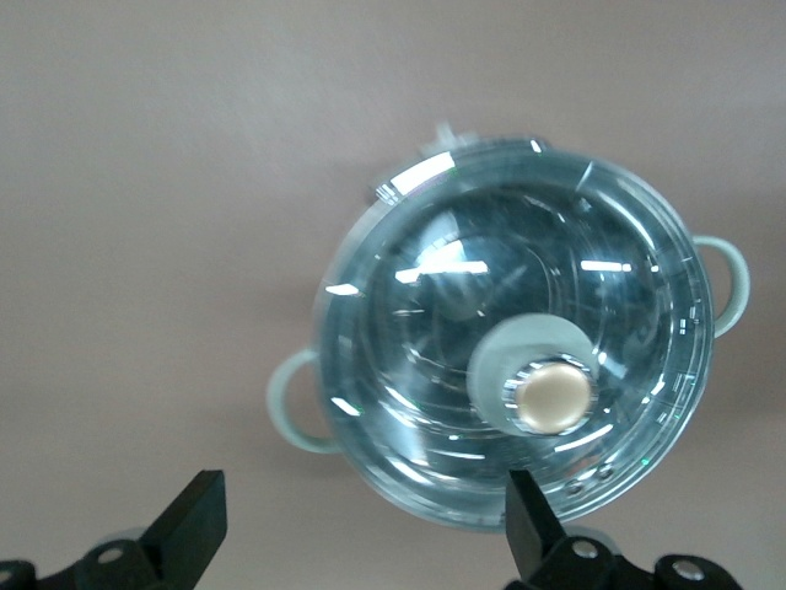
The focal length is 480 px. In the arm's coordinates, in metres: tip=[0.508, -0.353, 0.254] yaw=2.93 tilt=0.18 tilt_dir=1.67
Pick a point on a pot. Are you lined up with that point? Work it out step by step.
Pot: at (522, 357)
Going straight down, the gripper lands at: (367, 295)
Offset right in the picture ~ 0.081 m
Offset up in the picture ~ 0.008 m, after correcting for the viewing angle (in raw pixels, the point is below the landing spot)
Picture right, in the arm's axes = (cos(yaw), sin(yaw)) = (cos(2.93), sin(2.93)) = (-0.978, 0.210)
Picture up, in the arm's axes = (-sin(yaw), cos(yaw)) = (-0.210, -0.978)
Move = offset right * picture right + offset up * picture up = 0.081 * (-0.978, 0.210) + 0.008 * (-0.210, -0.978) = (-0.081, 0.009) m
New position = tip + move = (0.508, -0.353) + (-0.081, 0.009) = (0.427, -0.344) m
Distance to move = sqrt((-0.081)**2 + 0.009**2) = 0.081 m
Lined up (within 0.02 m)? 0.081 >= 0.02, so no
